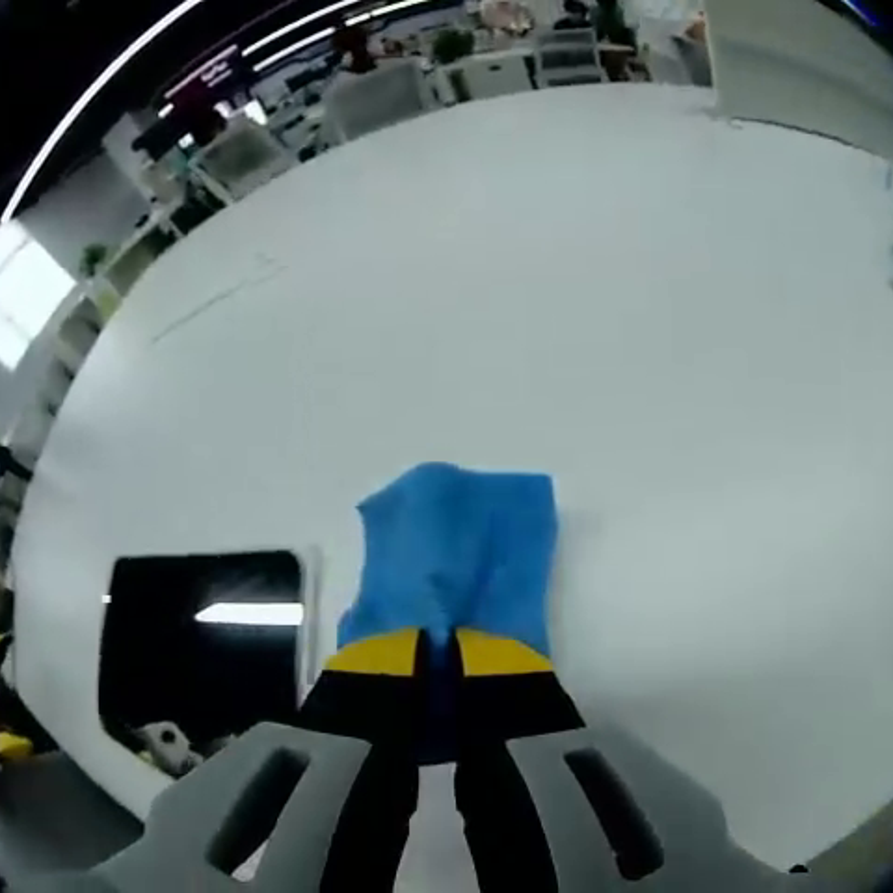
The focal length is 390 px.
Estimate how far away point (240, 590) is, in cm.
19.6
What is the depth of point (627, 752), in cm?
4.7
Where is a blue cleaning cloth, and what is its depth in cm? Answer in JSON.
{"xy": [460, 540], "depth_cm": 11.5}
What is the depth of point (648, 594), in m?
0.13
